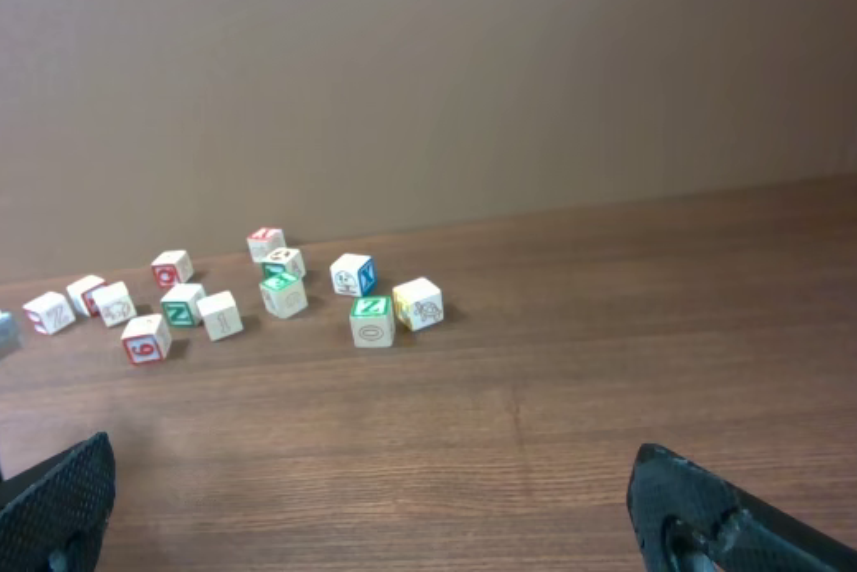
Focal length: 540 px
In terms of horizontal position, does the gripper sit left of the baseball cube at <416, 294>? yes
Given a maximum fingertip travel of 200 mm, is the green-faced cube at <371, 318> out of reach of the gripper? yes
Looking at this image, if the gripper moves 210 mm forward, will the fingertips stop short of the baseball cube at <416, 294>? yes
